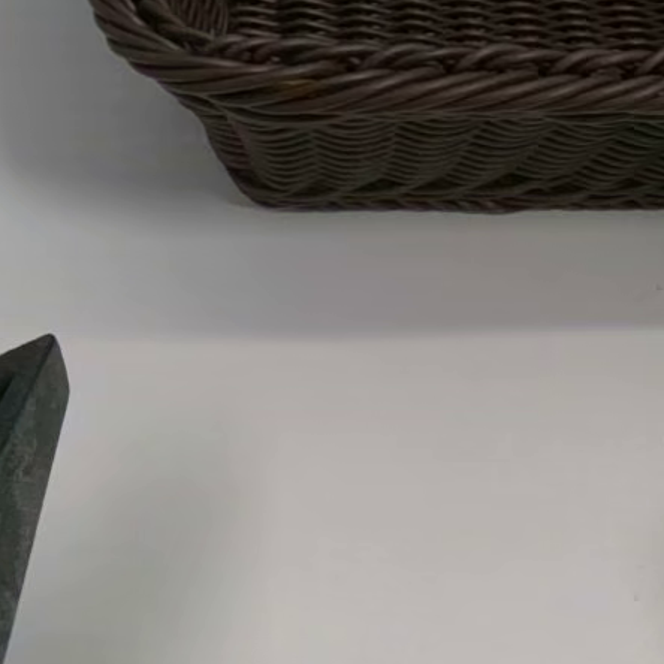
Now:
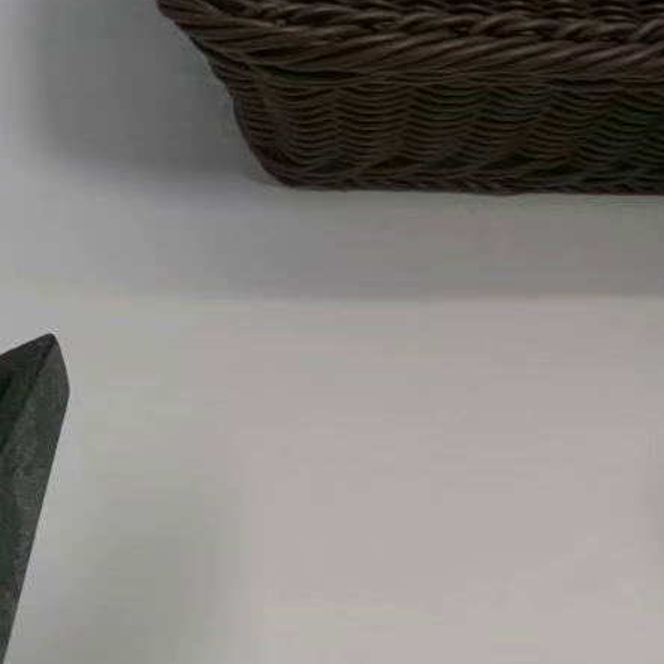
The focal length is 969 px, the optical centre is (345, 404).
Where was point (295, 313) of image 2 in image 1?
[273, 354]
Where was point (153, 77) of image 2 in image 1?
[118, 83]
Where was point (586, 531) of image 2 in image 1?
[587, 597]
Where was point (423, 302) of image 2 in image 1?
[413, 339]
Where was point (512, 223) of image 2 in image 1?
[509, 245]
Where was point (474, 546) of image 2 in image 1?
[466, 617]
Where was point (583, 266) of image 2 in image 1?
[586, 294]
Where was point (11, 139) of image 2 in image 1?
out of view
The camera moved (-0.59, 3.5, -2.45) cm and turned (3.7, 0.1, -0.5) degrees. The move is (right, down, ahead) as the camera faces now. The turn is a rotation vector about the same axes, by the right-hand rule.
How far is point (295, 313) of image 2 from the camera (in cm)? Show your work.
Same point in image 1: (273, 354)
Lens distortion: small
Corrected for the turn = (273, 354) rotated by (-3.7, -0.1, 0.5) degrees = (272, 416)
Disparity in y = 416 - 313 = 103 px
Pixels from centre = 416 - 404 = 12 px
Depth = (focal length * move down - pixels from centre * move ahead) / disparity = (969 * 3.5 - 12 * (-2.45)) / 103 = (3391.5 - (-29.4)) / 103 = 3420.9 / 103 = 33.2 cm
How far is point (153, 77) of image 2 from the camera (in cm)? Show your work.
Same point in image 1: (118, 83)
Lens distortion: small
Corrected for the turn = (118, 83) rotated by (-3.7, -0.1, 0.5) degrees = (123, 149)
Disparity in y = 149 - 77 = 72 px
Pixels from centre = 149 - 404 = -255 px
Depth = (focal length * move down - pixels from centre * move ahead) / disparity = (969 * 3.5 - (-255) * (-2.45)) / 72 = (3391.5 - 624.75) / 72 = 2766.75 / 72 = 38.4 cm
